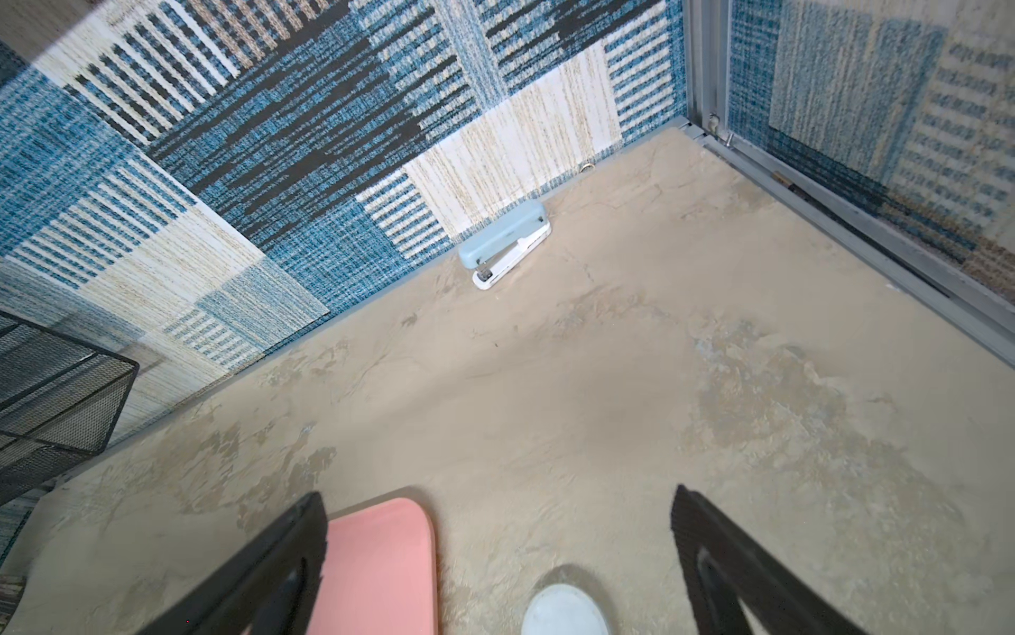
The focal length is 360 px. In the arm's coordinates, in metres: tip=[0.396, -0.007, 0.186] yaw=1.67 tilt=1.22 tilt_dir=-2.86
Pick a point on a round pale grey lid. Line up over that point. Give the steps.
Round pale grey lid: pixel (566, 609)
Where the gripper would land: (624, 590)
Offset right in the image ≈ -0.034 m
Offset up in the image ≈ -0.009 m
Image right, in the arm's axes = (cos(yaw), sin(yaw)) = (cos(1.67), sin(1.67)) = (-0.099, 0.995)
Image up, in the arm's axes = (-sin(yaw), cos(yaw)) = (-0.995, -0.099)
Move = offset right × image right + offset up × image up = -0.034 × (-0.099, 0.995) + (-0.009) × (-0.995, -0.099) = (0.012, -0.033) m
New position = tip + move = (0.396, -0.007) + (0.012, -0.033) = (0.408, -0.040) m
Length of the move = √(0.012² + (-0.033)²) = 0.035 m
Lined up before the move (within 0.02 m)? 0.035 ≥ 0.02, so no
